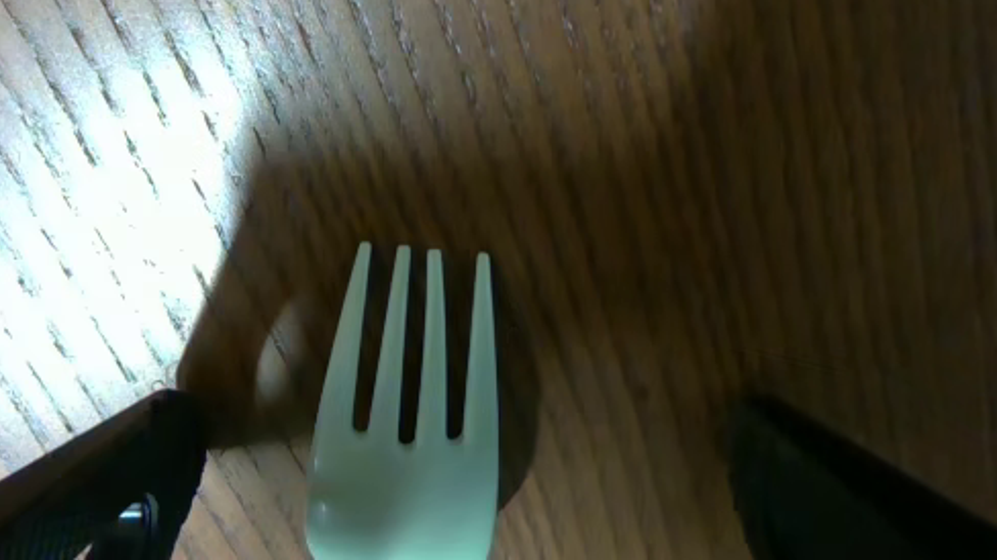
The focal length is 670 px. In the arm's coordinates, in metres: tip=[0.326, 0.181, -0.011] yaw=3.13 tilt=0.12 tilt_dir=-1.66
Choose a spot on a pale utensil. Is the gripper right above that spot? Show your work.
Pale utensil: pixel (401, 497)
Where the gripper would land: (451, 427)
Gap right in the picture: about -0.007 m
Gap up in the picture: about -0.004 m
Picture right, in the arm's axes = (cos(yaw), sin(yaw)) = (cos(3.13), sin(3.13)) = (-1.000, 0.012)
Picture up, in the arm's axes = (-sin(yaw), cos(yaw)) = (-0.012, -1.000)
Move = gap right * picture right + gap up * picture up = -0.007 * (-1.000, 0.012) + (-0.004) * (-0.012, -1.000) = (0.007, 0.004) m
New position = tip + move = (0.326, 0.181) + (0.007, 0.004) = (0.333, 0.185) m
Length of the move = sqrt(0.007^2 + 0.004^2) = 0.008 m
Lined up (within 0.02 m)? 0.008 < 0.02, so yes
